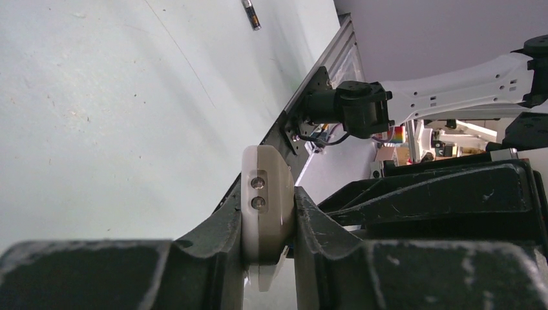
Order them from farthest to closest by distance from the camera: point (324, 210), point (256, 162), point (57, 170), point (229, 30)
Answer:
point (229, 30) → point (57, 170) → point (324, 210) → point (256, 162)

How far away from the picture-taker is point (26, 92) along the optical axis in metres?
0.206

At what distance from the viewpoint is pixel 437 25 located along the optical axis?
0.610 meters

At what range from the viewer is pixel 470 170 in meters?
0.137

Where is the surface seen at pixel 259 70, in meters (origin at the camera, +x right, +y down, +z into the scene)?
(-0.025, -0.130, 0.422)

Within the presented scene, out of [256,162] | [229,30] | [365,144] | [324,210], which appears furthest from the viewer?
[365,144]

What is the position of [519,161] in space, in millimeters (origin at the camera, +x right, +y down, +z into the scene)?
(117, 3, 132)

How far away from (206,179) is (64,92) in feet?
0.562

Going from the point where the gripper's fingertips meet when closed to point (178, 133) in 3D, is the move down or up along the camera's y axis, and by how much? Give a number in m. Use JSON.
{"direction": "up", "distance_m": 0.044}

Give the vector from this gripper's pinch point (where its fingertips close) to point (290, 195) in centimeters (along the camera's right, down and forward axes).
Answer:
(0.7, -0.3, -3.6)

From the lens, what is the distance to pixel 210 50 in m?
0.344

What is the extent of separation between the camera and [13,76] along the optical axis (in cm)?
20.0

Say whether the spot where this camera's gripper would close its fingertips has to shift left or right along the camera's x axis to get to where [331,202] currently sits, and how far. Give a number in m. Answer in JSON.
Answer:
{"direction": "right", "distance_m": 0.040}

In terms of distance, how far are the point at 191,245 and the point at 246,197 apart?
0.035m

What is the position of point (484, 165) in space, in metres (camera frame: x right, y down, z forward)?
(0.107, 0.005, 0.140)

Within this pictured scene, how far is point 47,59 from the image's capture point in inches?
8.46

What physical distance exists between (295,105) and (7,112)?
38.1 cm

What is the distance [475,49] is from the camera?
608 millimetres

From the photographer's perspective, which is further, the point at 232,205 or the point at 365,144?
the point at 365,144

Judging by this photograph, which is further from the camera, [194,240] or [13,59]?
[13,59]

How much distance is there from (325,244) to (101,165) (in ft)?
0.803

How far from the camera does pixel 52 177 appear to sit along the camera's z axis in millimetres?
221

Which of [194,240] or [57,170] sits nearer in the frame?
[194,240]

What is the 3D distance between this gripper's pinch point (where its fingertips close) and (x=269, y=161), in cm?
4.1

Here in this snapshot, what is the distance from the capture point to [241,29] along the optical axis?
0.385 m

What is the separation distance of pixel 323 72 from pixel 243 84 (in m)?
0.234
